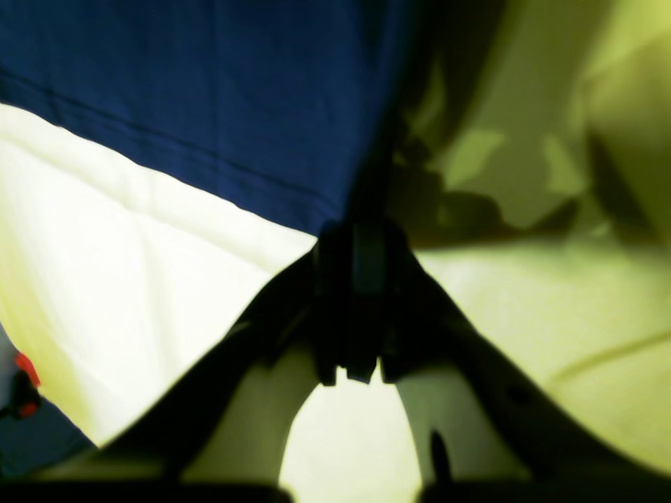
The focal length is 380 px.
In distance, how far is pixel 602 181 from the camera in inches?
4.08

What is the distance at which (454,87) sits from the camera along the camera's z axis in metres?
0.115

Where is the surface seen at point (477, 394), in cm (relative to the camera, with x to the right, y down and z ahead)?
(2.3, 2.3, 6.1)

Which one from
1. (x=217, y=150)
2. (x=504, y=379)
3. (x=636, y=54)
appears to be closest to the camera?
(x=504, y=379)

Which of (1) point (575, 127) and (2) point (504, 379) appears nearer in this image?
(2) point (504, 379)

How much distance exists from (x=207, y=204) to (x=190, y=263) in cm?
6.3

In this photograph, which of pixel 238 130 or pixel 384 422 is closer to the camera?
pixel 238 130

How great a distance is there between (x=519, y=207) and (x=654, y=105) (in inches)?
1.67

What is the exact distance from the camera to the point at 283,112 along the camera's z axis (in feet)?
0.465

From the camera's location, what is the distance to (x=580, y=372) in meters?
0.134

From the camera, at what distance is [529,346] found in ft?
0.465

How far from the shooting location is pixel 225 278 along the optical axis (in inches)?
9.83

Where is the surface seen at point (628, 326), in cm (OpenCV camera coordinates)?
(9.5, 2.4, 11.7)

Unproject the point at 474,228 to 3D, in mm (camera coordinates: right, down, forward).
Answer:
(50, -8, 132)

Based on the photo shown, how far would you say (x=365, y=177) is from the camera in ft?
0.408

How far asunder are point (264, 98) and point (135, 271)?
9.43 inches

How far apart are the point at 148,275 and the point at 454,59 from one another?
285 millimetres

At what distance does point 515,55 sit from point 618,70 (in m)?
0.026

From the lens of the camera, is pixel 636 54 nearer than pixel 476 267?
Yes

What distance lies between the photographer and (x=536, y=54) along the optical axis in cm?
10.0

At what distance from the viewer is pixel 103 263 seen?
360mm

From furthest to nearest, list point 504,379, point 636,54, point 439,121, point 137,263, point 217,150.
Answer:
point 137,263
point 217,150
point 439,121
point 636,54
point 504,379

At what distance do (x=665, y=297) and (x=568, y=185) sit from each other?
0.146ft
